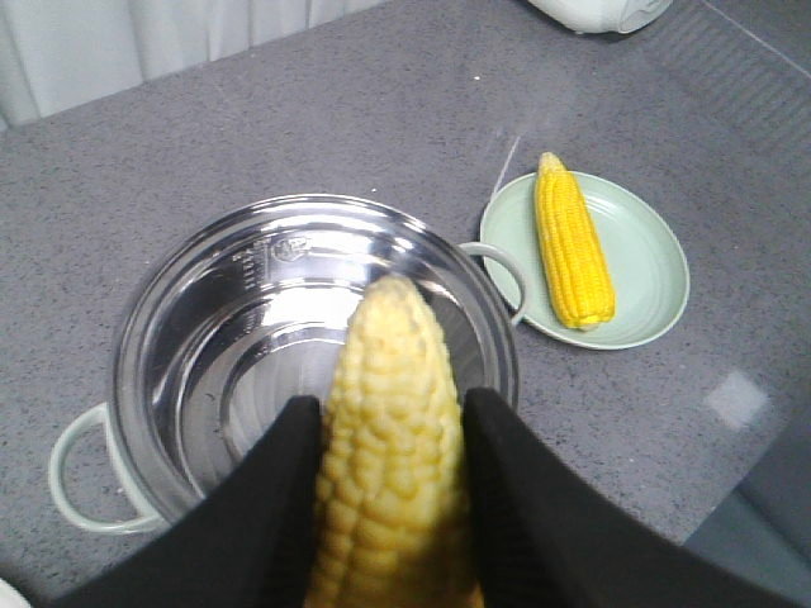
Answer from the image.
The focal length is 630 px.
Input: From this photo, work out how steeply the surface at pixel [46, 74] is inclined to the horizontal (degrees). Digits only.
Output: 89
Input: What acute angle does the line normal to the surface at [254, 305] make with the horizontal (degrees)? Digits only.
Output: 21
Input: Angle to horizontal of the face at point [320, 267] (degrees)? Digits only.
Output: 71
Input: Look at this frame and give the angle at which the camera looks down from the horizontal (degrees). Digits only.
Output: 58
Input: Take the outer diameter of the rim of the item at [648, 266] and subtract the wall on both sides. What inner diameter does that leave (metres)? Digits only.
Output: 0.185
